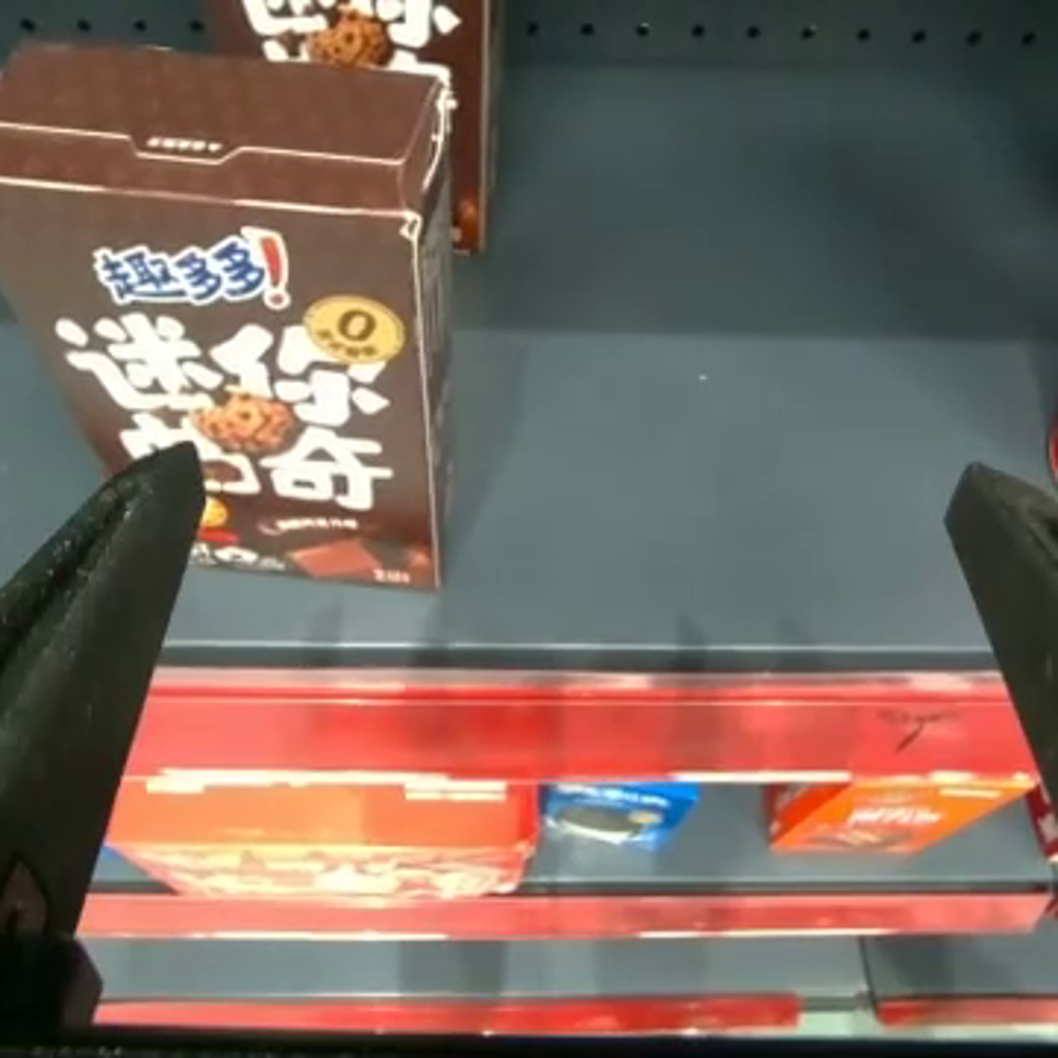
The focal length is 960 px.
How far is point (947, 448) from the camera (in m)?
0.339
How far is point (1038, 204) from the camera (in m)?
0.404
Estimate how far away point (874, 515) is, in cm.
32.3
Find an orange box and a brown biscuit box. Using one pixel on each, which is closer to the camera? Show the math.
Orange box: at (894, 812), depth ~ 59.0 cm
Brown biscuit box: at (195, 192), depth ~ 17.6 cm
Comparison: 17.6 < 59.0
Closer to the camera: brown biscuit box
